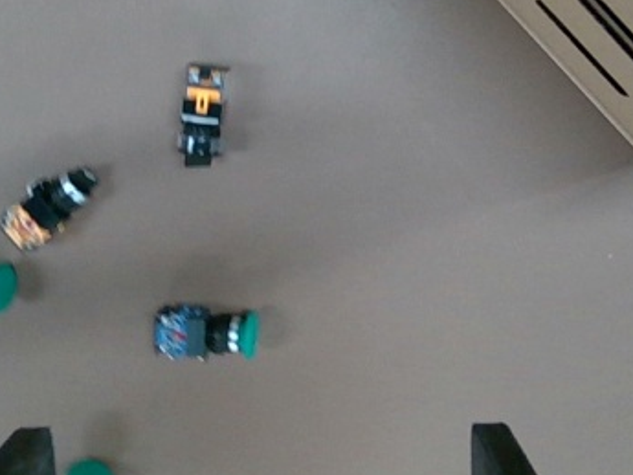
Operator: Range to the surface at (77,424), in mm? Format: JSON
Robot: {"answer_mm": 613}
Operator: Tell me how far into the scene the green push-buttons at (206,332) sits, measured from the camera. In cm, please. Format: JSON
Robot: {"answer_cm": 56.5}
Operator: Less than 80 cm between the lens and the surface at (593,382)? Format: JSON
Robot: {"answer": true}
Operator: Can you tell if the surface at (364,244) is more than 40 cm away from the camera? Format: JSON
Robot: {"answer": true}
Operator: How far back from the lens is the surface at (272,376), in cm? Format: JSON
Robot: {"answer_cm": 60.1}
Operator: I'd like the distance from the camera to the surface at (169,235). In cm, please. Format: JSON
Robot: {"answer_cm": 56.7}
